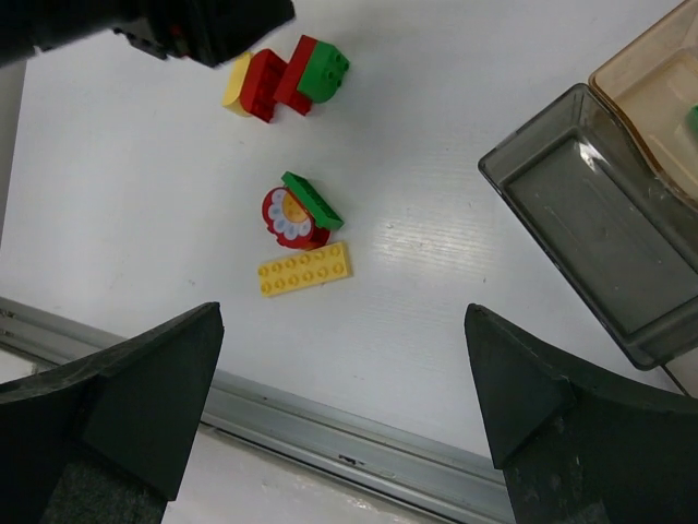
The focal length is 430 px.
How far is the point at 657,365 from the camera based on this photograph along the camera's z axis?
0.237 metres

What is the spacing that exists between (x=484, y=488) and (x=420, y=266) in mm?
184

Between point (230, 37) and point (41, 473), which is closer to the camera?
point (41, 473)

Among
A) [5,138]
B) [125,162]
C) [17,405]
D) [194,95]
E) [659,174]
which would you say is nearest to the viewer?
[17,405]

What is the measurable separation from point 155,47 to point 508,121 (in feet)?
0.843

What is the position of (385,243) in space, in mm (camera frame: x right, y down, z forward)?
(24, -13, 376)

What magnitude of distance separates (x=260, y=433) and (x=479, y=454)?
0.217m

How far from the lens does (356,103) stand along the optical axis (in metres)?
0.396

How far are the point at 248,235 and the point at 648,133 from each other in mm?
353

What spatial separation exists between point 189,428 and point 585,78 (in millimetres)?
346

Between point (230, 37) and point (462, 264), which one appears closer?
point (230, 37)

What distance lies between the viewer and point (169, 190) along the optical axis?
0.489m

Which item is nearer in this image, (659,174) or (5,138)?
(659,174)

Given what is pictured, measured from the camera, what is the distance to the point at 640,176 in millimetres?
292

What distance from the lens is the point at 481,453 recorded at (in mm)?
335

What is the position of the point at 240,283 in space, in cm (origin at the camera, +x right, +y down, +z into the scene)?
(-12.1, 2.5, 44.0)

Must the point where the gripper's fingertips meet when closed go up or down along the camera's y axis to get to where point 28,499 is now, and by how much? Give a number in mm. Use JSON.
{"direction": "down", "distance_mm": 19}

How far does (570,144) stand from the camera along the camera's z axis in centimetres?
31.7

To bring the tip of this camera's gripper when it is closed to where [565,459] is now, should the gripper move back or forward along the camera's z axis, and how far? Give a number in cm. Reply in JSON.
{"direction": "back", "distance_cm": 7.2}

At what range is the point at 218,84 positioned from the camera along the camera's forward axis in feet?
1.533

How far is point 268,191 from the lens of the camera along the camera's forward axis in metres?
0.431

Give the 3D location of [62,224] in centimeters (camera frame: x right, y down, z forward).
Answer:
(-39.9, -4.7, 57.1)

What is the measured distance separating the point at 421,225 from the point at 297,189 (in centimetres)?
11.4

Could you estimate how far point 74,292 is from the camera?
21.80 inches

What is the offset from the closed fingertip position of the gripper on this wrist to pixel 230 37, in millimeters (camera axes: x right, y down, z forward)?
(-74, -157, 115)

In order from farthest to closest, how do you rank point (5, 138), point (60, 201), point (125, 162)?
1. point (5, 138)
2. point (60, 201)
3. point (125, 162)

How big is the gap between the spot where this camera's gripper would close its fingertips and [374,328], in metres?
0.232
